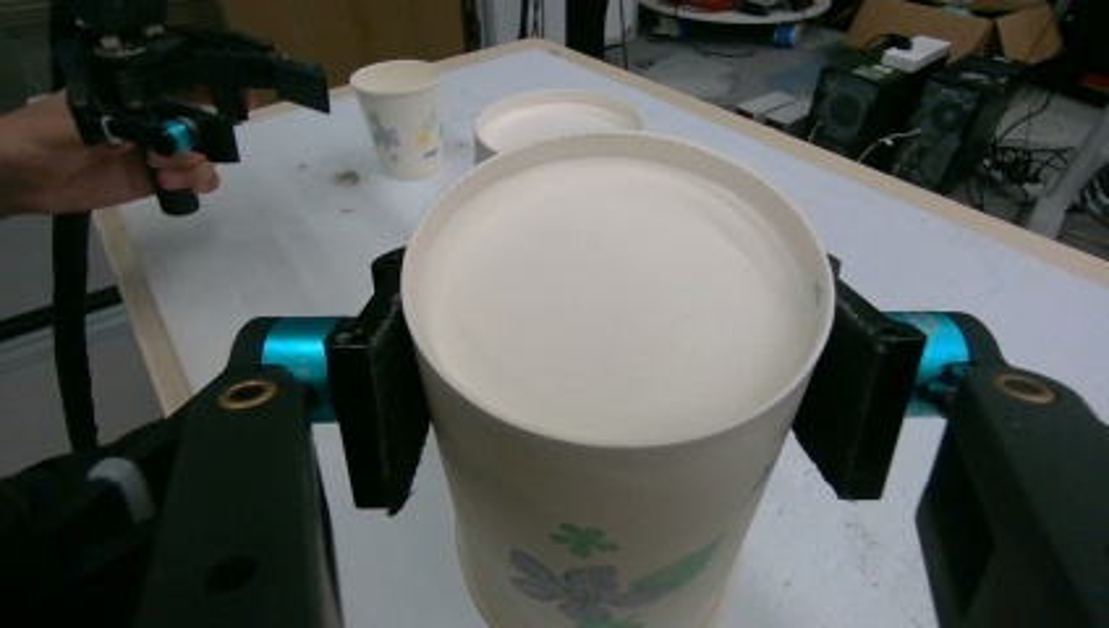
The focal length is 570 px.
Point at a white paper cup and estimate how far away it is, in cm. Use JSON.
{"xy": [618, 286], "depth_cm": 9.0}
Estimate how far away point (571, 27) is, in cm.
149.4
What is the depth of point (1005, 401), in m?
0.07
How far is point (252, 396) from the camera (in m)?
0.07
